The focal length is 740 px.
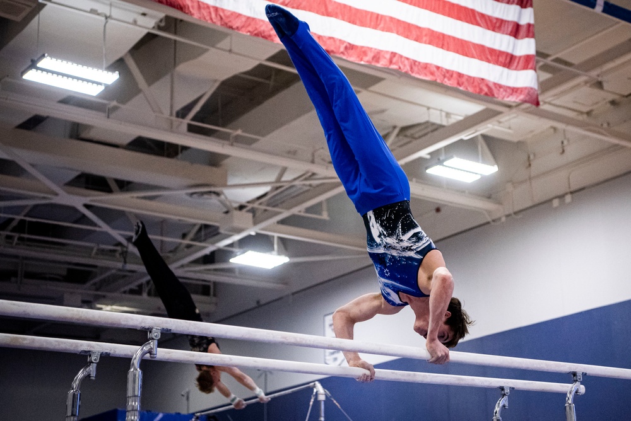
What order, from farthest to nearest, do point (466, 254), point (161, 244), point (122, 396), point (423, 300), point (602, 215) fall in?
point (122, 396) → point (161, 244) → point (466, 254) → point (602, 215) → point (423, 300)

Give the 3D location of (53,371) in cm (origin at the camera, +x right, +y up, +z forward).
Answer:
(-562, -346, 1596)

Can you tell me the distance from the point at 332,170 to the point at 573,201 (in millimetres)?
2933

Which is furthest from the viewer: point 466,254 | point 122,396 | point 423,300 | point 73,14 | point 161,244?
point 122,396

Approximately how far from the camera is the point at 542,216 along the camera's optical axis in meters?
9.30

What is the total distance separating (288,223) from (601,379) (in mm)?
6896

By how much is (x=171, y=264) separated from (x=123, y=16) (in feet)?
19.7

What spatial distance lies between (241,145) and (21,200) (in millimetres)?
3152

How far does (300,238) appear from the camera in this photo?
11195mm

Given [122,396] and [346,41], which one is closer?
[346,41]

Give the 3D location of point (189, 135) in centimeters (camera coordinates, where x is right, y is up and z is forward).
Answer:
(-134, 80, 790)

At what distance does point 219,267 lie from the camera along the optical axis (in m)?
12.8

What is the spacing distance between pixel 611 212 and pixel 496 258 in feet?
5.69

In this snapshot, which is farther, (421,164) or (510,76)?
(421,164)

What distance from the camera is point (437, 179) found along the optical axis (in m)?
10.5

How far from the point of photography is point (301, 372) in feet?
11.7

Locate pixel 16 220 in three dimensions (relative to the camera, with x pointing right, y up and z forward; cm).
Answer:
(-453, -16, 1124)

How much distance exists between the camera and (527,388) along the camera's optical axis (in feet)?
14.2

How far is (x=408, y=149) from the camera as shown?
27.9 feet

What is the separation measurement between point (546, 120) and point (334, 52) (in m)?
3.26

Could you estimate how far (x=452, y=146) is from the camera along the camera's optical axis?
396 inches

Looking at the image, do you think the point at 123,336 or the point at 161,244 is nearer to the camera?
the point at 161,244

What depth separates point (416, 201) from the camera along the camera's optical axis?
11227 mm
